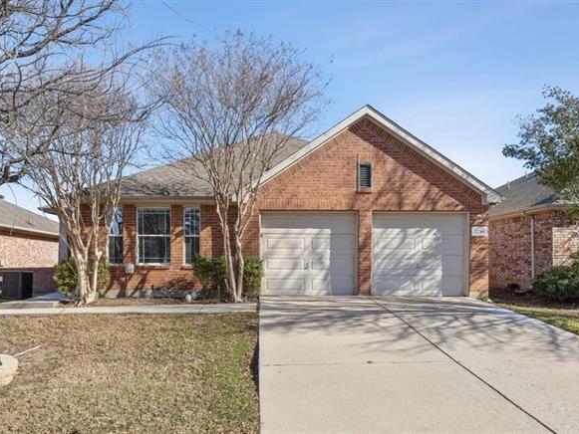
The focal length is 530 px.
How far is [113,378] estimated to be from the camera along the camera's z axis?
591 centimetres

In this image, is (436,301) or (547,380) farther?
(436,301)

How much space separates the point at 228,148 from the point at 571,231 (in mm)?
10623

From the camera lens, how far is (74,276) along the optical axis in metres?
12.8

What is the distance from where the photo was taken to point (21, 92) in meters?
4.88

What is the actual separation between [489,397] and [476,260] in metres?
8.81

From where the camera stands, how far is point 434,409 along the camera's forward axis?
5.05 meters

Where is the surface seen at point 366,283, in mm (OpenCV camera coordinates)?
(1928, 1670, 13455)

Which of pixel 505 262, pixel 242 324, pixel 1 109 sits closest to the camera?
pixel 1 109

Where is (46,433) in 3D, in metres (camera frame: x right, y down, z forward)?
(-2.01, 1.79, 4.30)

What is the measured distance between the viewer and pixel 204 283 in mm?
13096

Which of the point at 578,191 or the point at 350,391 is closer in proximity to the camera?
the point at 350,391

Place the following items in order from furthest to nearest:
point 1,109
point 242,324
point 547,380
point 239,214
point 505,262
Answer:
point 505,262 → point 239,214 → point 242,324 → point 547,380 → point 1,109

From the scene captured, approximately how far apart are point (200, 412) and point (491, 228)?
17653mm

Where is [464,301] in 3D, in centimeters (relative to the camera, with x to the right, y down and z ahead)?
(417, 201, 1282)

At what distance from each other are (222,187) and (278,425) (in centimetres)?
846

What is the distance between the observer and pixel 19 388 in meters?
5.57

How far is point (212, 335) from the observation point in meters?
8.33

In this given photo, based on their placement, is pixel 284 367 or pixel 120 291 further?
pixel 120 291

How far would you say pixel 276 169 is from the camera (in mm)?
13179

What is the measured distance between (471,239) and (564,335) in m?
5.59

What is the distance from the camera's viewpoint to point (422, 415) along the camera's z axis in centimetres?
489

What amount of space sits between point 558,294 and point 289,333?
8.58m
